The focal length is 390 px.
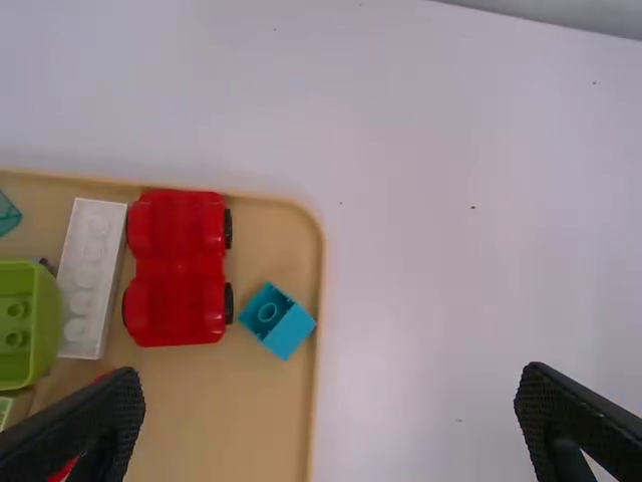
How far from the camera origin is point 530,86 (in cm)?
33.8

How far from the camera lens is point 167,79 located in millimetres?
286

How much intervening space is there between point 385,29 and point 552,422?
1.069 feet

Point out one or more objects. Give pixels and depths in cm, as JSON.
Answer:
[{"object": "tray", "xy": [310, 398], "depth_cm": 26.3}]

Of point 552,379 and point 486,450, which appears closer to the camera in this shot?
point 552,379

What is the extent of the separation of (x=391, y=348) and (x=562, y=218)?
0.181 meters

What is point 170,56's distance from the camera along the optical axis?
29.0 cm

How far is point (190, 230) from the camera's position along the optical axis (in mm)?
240

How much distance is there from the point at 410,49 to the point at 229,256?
0.741 ft

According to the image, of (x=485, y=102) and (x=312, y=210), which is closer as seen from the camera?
(x=312, y=210)

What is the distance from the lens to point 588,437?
0.070 metres

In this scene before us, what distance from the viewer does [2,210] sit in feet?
0.817

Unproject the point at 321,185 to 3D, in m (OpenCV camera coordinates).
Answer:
(-0.006, -0.044, 0.292)

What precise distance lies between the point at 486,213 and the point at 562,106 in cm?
12.8

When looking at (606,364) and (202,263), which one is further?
(606,364)

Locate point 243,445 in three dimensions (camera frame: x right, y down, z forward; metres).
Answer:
(-0.056, 0.129, 0.251)

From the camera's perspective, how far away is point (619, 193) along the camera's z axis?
33.4 cm

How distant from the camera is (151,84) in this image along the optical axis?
28.4cm
